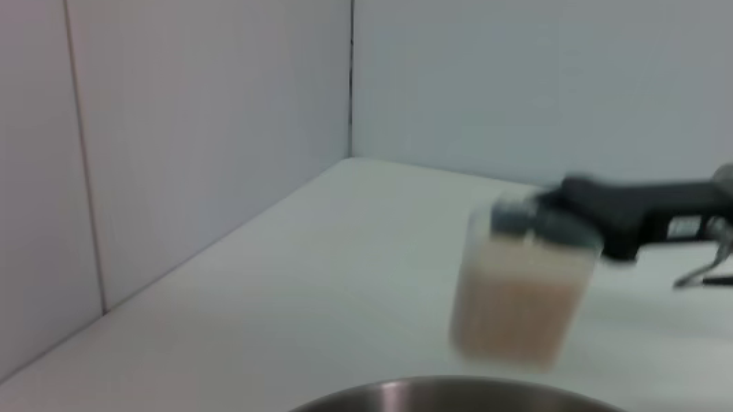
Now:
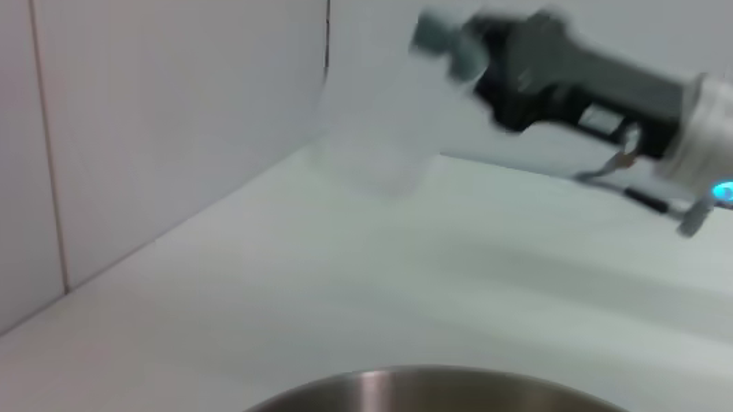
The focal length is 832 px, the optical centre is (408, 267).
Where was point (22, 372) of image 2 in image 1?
[65, 389]
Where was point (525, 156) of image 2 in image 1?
[544, 173]
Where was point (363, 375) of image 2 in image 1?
[385, 386]
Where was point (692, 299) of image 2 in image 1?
[709, 310]
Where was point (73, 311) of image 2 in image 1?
[112, 330]
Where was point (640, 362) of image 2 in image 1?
[656, 372]
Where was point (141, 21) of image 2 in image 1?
[173, 54]
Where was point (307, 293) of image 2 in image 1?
[333, 310]
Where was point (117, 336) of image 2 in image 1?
[153, 353]
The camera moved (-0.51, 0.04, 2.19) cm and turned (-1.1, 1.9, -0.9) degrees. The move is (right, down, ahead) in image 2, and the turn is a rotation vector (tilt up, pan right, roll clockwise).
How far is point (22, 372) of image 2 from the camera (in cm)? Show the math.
Same point in image 1: (65, 389)
Lens distortion: small
With the camera's turn undone = (65, 389) rotated by (1.1, -1.9, 0.9) degrees = (31, 369)
Shift in x = 31 − 22 = 9 px, too small to triangulate
Estimated depth ≈ 48.2 cm
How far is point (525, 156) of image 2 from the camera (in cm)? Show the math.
Same point in image 1: (544, 173)
Lens distortion: small
With the camera's turn undone = (544, 173) rotated by (1.1, -1.9, 0.9) degrees = (518, 159)
Shift in x = 518 − 525 = -7 px, too small to triangulate
Estimated depth ≈ 83.6 cm
